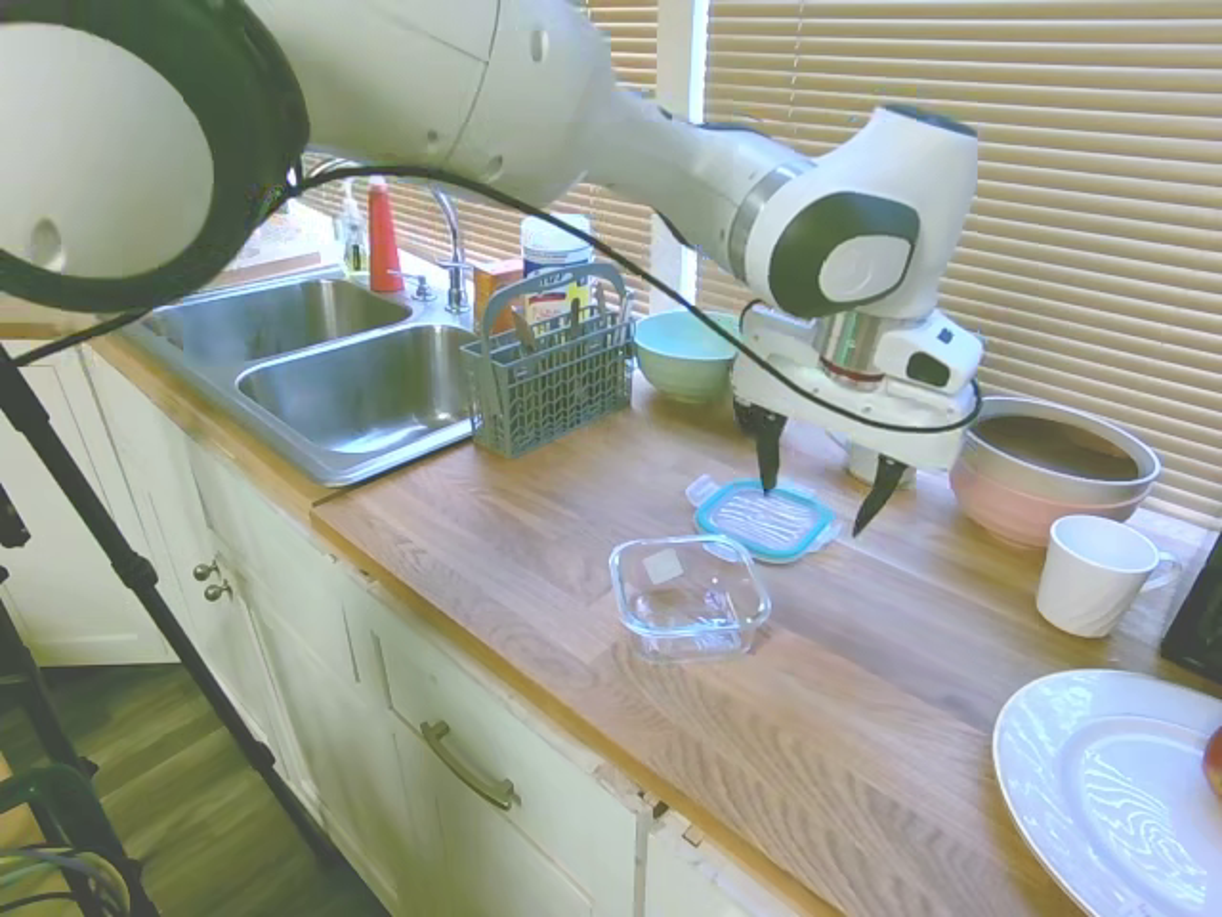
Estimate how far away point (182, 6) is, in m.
0.230
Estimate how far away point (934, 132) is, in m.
0.468
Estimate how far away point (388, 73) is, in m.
0.298
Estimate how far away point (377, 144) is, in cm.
32.5
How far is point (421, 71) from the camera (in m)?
0.301
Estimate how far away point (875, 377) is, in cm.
58.1
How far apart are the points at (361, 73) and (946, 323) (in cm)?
44.4
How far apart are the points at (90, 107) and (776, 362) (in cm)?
51.0
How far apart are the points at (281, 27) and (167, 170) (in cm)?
8.7
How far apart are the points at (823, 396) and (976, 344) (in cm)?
11.8
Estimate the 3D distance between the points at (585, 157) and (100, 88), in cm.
20.3
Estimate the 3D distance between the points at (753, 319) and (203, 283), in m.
0.467
